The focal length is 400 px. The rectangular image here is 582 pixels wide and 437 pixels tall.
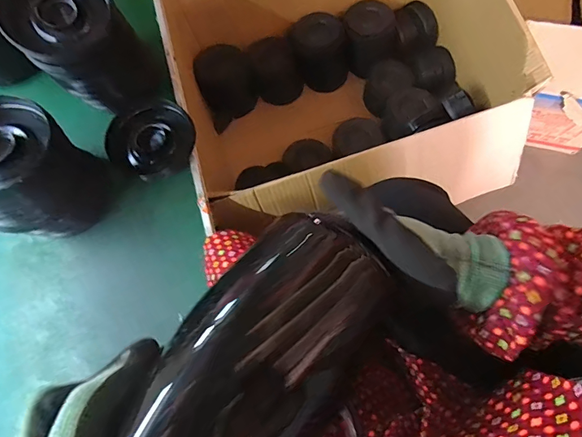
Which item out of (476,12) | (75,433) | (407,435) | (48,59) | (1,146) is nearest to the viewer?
(75,433)

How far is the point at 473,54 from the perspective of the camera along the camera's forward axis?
32.38 inches

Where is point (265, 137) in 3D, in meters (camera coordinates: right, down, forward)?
(-0.060, -0.214, 1.029)

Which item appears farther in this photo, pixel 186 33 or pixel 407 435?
pixel 186 33

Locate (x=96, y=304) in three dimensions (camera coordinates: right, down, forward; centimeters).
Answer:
(-25.4, 11.2, 58.0)

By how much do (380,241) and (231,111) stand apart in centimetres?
84.7

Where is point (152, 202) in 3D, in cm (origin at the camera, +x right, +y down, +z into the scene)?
(-20.0, -2.7, 61.9)

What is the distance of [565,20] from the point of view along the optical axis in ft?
3.399

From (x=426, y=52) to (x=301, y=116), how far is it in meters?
0.358

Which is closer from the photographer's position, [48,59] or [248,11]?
[48,59]

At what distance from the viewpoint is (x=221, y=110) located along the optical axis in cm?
102.0

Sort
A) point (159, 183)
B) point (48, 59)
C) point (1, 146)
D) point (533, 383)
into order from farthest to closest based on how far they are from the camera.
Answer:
point (159, 183) > point (48, 59) > point (1, 146) > point (533, 383)

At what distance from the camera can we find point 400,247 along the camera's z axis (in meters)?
0.275

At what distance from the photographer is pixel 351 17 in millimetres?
892

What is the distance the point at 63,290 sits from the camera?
22.87 inches

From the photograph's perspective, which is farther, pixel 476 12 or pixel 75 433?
pixel 476 12

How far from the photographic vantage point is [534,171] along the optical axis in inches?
53.08

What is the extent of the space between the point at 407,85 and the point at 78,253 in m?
0.758

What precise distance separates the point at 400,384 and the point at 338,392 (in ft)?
0.279

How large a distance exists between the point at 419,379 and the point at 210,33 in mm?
817

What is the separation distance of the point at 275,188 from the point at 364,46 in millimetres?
524

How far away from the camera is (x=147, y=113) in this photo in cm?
60.1

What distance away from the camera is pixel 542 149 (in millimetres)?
1318
